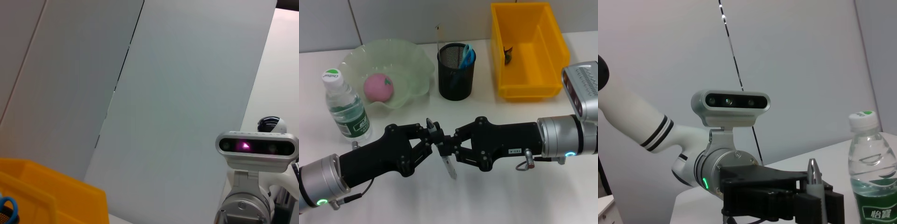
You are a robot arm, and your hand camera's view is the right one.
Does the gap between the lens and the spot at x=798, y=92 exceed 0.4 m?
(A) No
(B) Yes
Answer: B
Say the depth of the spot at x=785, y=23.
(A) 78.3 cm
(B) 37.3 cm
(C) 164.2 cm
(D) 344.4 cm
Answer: A
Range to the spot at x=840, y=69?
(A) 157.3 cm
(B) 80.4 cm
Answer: B
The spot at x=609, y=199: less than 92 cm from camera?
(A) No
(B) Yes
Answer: A
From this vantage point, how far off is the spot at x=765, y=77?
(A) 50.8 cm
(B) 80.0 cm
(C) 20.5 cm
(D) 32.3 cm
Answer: B
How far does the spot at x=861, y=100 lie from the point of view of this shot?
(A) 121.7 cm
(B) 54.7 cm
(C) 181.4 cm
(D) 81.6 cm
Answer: D
